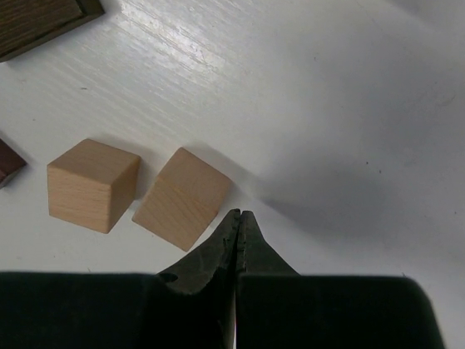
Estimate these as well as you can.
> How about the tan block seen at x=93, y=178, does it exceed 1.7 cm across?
yes
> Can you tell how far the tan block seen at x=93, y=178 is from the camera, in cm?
14.3 cm
